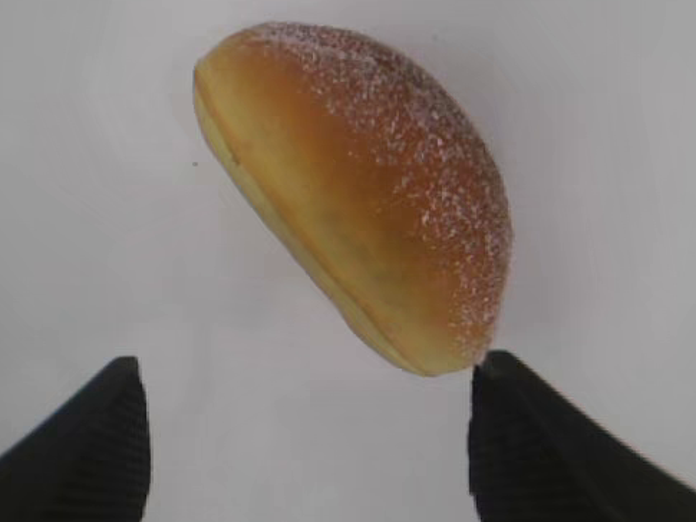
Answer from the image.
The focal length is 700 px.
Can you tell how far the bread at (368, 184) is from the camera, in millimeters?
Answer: 172
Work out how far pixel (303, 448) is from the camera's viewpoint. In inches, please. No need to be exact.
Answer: 10
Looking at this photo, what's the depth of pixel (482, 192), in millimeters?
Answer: 177
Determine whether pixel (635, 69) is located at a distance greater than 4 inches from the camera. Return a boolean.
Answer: true
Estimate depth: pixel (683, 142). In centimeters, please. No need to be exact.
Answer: 23
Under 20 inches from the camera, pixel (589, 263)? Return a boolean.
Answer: true
